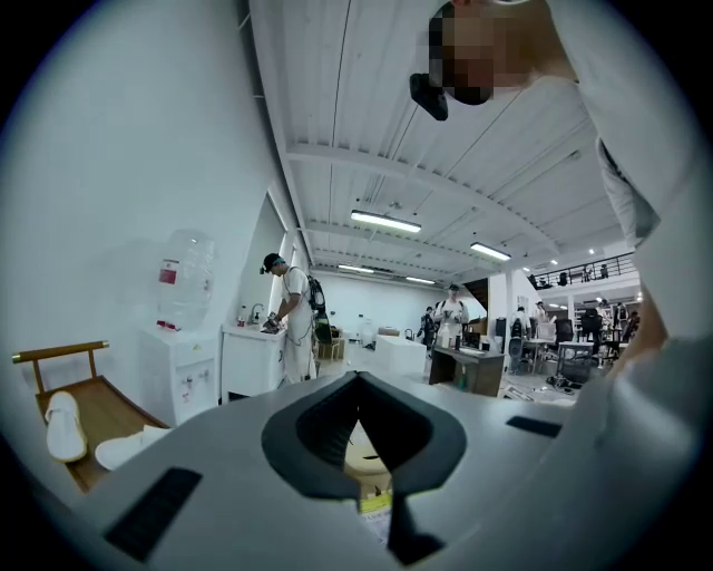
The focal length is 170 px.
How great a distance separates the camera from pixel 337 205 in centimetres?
300.1

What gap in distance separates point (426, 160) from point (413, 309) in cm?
414.1

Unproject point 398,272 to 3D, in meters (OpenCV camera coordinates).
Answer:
(1.298, -0.421, 4.984)

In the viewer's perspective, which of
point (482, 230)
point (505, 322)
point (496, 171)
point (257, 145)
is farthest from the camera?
point (505, 322)

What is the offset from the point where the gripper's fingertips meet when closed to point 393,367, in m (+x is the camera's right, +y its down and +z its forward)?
(0.808, 1.670, 3.212)

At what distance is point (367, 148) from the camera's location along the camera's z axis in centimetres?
170.3

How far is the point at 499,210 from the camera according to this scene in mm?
2076

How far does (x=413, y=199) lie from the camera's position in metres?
2.513

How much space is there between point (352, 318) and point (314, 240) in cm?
248.9

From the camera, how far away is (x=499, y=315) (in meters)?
4.384

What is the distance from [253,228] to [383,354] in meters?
3.629

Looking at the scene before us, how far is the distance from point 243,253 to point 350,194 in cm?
195.9

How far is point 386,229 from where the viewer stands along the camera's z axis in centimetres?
365.9

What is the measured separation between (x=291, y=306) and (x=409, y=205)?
98.82 inches

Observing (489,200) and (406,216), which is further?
(406,216)

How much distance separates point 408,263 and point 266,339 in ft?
14.895

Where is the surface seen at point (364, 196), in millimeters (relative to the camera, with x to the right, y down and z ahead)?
(160, -1528, 2653)

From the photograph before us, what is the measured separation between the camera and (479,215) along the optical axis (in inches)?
99.00

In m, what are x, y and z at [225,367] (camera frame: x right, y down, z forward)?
(-1.168, 0.730, 1.203)

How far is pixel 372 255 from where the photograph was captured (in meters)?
4.966

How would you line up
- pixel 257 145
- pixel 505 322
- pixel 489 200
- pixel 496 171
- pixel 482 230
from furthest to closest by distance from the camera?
pixel 505 322, pixel 482 230, pixel 489 200, pixel 496 171, pixel 257 145

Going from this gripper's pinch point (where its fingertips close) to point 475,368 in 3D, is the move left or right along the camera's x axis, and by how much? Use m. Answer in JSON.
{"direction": "right", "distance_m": 1.359}

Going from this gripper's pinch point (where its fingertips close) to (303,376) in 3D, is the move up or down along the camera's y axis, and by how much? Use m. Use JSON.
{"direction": "down", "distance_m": 0.938}

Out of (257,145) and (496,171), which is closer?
(257,145)

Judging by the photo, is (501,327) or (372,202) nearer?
(372,202)

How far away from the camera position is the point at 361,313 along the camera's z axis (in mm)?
4933

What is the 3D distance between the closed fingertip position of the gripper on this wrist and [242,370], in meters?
1.672
